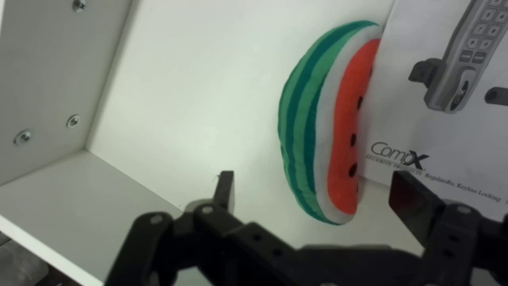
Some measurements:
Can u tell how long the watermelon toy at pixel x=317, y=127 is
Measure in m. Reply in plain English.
From one end to the other, the watermelon toy at pixel x=317, y=127 is roughly 0.119 metres.
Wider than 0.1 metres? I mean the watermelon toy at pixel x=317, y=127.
No
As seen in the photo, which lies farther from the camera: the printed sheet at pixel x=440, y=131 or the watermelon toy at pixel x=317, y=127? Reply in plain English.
Of the printed sheet at pixel x=440, y=131 and the watermelon toy at pixel x=317, y=127, the more distant from the viewpoint is the printed sheet.
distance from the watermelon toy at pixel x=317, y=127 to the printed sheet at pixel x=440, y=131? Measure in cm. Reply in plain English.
A straight line from the watermelon toy at pixel x=317, y=127 to the printed sheet at pixel x=440, y=131 would be 9.4 centimetres long.
